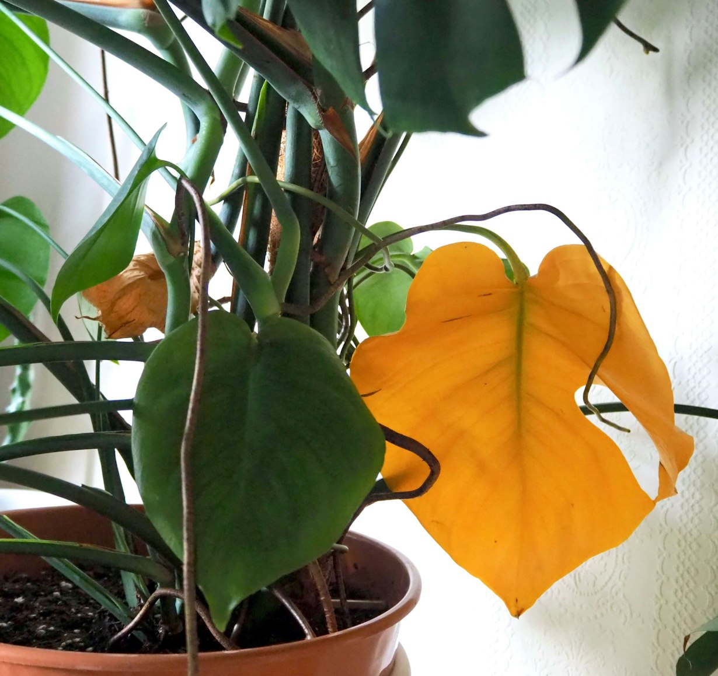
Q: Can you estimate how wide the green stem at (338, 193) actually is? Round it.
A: It measures about 2 cm.
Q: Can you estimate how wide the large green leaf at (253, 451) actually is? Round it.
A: It measures about 15 cm.
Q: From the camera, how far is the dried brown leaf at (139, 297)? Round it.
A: It's about 61 cm away.
